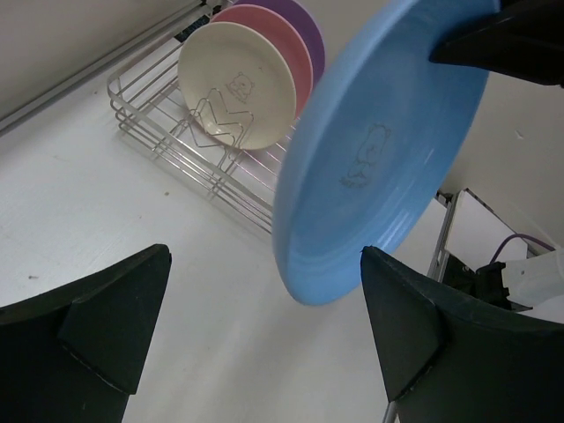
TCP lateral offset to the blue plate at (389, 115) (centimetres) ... 7.7 to the right
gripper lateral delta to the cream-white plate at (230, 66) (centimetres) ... 6.5 to the left
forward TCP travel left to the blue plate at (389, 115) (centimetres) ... 10.6
